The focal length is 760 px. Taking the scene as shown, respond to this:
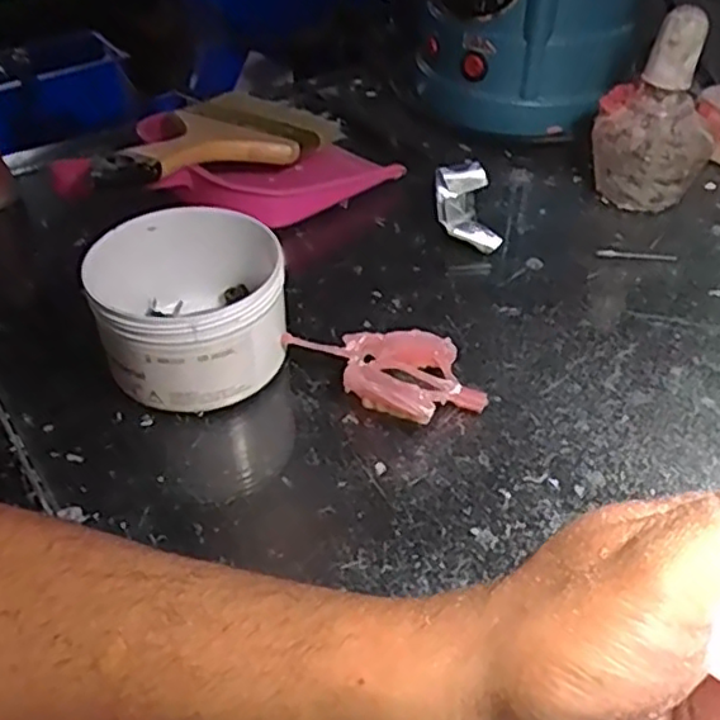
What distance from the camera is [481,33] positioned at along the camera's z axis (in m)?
0.533

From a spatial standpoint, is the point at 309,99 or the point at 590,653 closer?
the point at 590,653

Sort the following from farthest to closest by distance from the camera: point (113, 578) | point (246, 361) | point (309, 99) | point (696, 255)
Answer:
point (309, 99)
point (696, 255)
point (246, 361)
point (113, 578)

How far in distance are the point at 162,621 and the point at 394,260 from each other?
294 mm

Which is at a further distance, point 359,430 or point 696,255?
point 696,255

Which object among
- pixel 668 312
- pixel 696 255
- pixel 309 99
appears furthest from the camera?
pixel 309 99

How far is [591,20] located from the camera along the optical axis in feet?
1.734

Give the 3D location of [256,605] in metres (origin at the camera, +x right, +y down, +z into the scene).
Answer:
(-0.029, 0.068, 0.213)

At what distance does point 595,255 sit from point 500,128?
152 mm

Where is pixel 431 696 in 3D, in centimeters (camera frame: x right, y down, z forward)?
(1.8, 8.3, 18.9)

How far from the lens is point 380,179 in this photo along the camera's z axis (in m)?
0.521

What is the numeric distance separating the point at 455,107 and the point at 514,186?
0.095 m

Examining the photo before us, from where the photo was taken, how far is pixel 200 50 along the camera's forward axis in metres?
0.874

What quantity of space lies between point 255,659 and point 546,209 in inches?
15.36

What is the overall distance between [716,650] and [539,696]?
0.163 ft

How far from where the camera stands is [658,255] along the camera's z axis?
0.472m

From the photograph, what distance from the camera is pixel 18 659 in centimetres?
21.4

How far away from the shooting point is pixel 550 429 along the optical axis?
1.186ft

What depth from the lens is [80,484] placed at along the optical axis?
1.104ft

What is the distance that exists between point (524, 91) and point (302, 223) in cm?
19.3

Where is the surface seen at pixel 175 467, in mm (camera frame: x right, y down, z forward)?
(-83, 48, 343)

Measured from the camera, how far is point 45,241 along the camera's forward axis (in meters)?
0.474

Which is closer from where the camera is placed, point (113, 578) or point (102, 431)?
point (113, 578)
